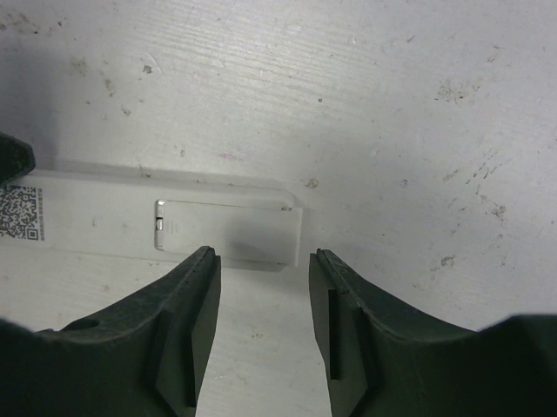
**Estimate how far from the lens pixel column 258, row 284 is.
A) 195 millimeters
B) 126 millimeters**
A

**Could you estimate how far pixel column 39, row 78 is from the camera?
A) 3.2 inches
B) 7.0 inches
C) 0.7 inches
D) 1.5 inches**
B

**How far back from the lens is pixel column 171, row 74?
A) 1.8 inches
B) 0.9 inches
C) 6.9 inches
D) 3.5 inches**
C

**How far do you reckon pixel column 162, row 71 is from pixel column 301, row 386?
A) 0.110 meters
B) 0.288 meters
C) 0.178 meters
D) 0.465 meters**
C

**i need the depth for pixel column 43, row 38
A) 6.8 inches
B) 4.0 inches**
A

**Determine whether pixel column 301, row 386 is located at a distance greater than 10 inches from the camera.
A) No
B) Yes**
A

